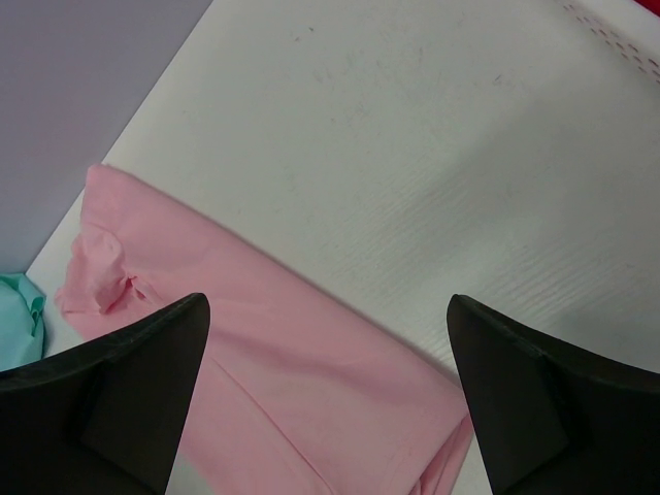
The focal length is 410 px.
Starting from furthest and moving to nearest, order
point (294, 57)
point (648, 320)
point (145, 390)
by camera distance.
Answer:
point (294, 57), point (648, 320), point (145, 390)

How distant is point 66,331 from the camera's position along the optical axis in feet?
1.94

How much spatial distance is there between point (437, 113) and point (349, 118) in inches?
2.98

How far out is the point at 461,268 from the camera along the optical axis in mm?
250

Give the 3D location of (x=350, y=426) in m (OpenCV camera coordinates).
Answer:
(0.015, 0.125, 0.281)

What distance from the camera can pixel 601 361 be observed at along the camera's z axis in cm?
8.3

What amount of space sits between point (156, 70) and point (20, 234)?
37.4 centimetres

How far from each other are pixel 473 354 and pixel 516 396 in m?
0.03

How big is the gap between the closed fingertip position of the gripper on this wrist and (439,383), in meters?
0.14

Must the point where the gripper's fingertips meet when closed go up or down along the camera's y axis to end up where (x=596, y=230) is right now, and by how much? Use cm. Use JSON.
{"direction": "up", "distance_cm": 2.7}

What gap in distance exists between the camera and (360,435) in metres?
0.28

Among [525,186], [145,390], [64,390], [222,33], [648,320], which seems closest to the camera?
[64,390]

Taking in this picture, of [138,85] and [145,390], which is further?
[138,85]

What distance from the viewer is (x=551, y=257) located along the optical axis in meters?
0.22

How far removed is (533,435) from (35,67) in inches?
23.07

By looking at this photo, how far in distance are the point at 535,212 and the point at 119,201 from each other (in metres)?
0.51

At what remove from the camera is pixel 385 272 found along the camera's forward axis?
0.28 metres

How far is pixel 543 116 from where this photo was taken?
233 millimetres

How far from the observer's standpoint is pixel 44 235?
0.68 meters

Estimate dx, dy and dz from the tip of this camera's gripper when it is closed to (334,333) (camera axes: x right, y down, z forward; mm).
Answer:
(8, 46, 151)

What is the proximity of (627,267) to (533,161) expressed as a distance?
0.07m

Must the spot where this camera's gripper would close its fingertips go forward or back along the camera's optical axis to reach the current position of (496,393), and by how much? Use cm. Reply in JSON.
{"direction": "back", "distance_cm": 4.6}

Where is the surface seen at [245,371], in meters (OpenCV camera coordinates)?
(-0.071, 0.109, 0.351)

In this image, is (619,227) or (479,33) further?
(479,33)

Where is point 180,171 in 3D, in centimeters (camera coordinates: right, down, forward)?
(-16.8, -8.5, 46.3)

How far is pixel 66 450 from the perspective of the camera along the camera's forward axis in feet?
0.23

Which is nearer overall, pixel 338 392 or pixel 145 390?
pixel 145 390
